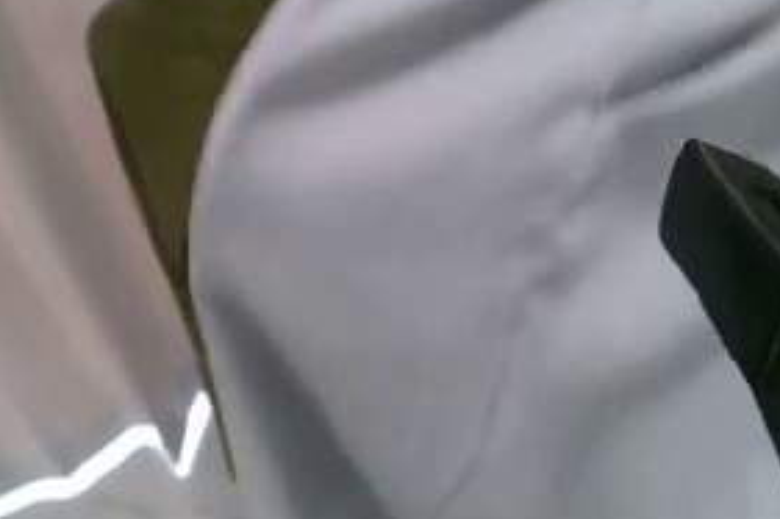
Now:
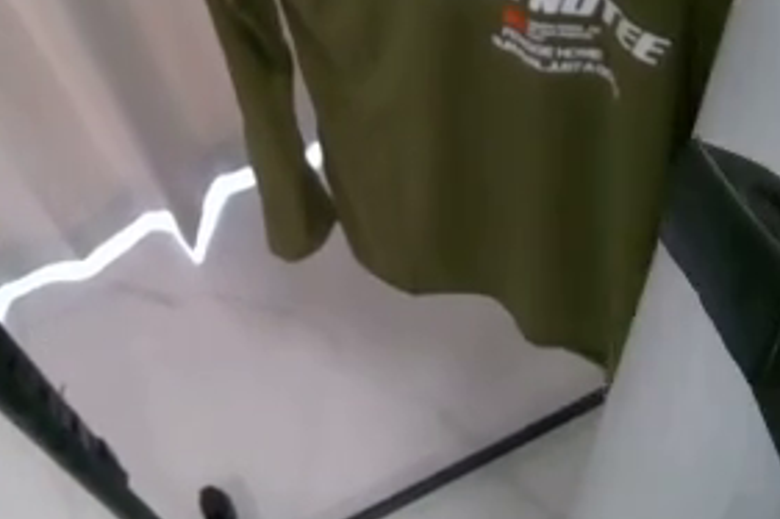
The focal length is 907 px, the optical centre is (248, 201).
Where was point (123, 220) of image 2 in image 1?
[108, 436]
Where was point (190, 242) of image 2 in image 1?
[174, 456]
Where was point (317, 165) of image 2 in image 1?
hidden
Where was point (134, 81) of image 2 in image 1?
[118, 301]
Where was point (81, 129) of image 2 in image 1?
[67, 346]
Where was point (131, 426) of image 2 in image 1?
out of view
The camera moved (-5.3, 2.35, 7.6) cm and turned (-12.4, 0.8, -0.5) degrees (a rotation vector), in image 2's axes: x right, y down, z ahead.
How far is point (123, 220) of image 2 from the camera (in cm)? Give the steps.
In image 1: (108, 436)
Lens distortion: small
Corrected for the turn = (108, 436) rotated by (12.4, -0.8, 0.5) degrees = (98, 234)
Shift in x = 98 - 123 = -25 px
Pixels from centre = 98 - 248 = -150 px
Depth = (focal length * move right - pixels from centre * move ahead) / shift = (907 * (-5.3) - (-150) * 7.6) / (-25) = (-4807.1 - (-1140)) / (-25) = -3667.1 / (-25) = 146.7 cm
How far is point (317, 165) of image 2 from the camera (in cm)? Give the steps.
In image 1: hidden, so can't triangulate
Depth ~ 76.9 cm
